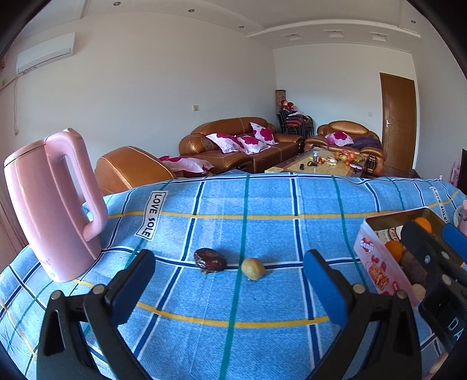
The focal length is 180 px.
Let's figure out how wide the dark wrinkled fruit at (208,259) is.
35 mm
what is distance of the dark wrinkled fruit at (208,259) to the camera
195 mm
